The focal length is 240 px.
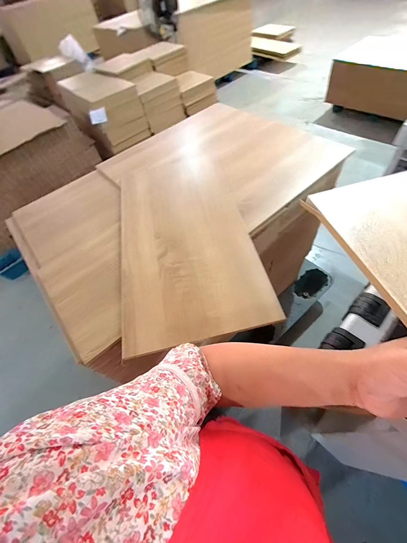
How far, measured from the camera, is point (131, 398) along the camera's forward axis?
0.226 m

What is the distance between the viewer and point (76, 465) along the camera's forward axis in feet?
0.509

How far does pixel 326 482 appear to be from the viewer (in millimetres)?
1069

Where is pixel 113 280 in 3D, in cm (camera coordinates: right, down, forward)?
(-24.1, 2.3, 64.1)

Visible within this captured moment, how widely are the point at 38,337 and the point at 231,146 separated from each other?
1.653 m

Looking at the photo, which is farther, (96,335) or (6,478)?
(96,335)

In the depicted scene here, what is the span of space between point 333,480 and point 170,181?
1.437 metres

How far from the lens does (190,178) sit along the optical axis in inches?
32.71

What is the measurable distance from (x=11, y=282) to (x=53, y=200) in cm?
131.8

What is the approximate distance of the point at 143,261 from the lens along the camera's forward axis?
2.097 ft

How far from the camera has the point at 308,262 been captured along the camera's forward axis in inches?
56.80

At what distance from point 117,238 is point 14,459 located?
0.636m

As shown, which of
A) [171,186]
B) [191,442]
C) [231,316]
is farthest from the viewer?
[171,186]

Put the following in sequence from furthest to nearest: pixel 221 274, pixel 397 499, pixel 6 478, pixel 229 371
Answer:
pixel 397 499
pixel 221 274
pixel 229 371
pixel 6 478

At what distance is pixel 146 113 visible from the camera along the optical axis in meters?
2.248

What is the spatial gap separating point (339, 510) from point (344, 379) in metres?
1.290

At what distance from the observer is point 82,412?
0.630 feet

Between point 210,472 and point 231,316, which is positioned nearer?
point 210,472

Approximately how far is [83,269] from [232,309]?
44.1 centimetres

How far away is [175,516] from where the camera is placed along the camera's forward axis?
15.9 cm

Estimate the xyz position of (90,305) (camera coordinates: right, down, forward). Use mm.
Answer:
(-287, 87, 609)

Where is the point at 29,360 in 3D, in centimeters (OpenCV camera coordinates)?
(-110.4, 56.5, 152.4)

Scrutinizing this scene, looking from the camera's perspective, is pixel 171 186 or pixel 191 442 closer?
pixel 191 442
